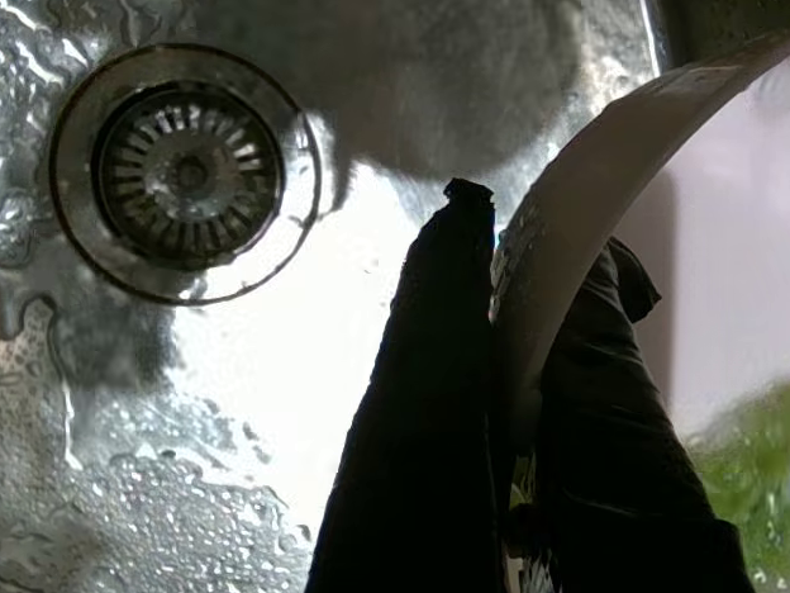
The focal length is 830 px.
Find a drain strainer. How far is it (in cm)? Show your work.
Position in the image: (185, 151)
Edges: (89, 79), (279, 269)
Size in the image = √((279 - 89)² + (269 - 79)²) = 269 px
Real size ≈ 11.7 cm
Depth = focal length × real size / size in the image = 830 × 11.7 / 269 = 36.1 cm
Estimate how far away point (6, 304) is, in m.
0.365
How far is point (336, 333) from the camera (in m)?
0.407
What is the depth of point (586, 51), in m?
0.393
